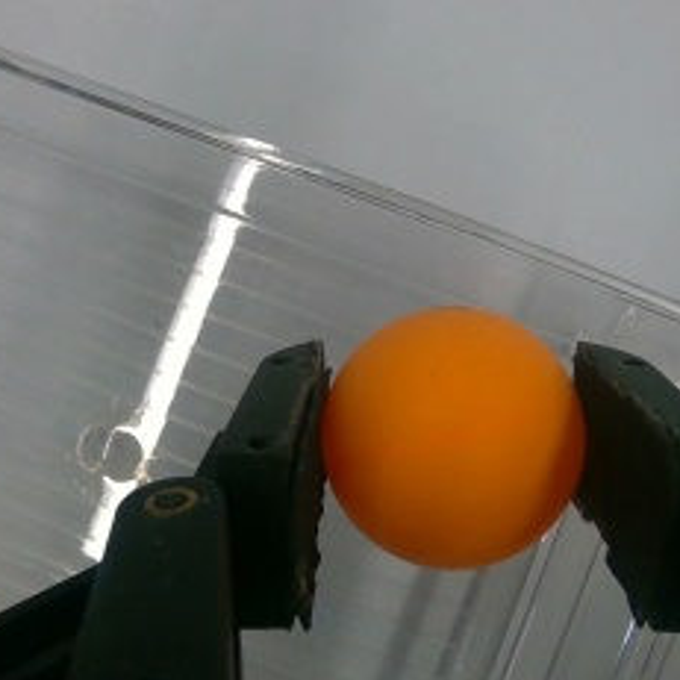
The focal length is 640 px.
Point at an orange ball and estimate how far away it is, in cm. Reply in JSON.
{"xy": [451, 425], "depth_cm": 7.4}
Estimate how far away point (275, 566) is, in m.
0.07
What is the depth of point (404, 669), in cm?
18.5
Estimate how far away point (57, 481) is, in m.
0.19
